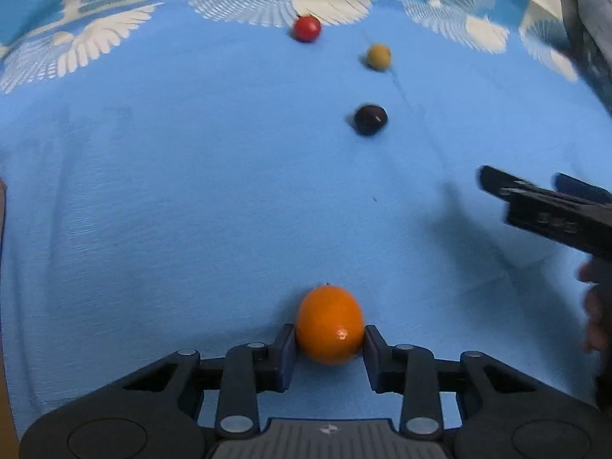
Input: If the screen darkens row by row starting at the bottom, which of the black fruit located at 371,119 or the red fruit located at 306,28 goes dark first?
Output: the black fruit
Input: Which direction should the black fruit located at 371,119 be pushed, away from the camera or toward the camera, so it ends up the same distance from the lens as the orange located at 329,329?
Output: toward the camera
Input: Pulled directly away from the camera, would the black fruit located at 371,119 lead the way ahead of the orange located at 329,329?
Output: yes
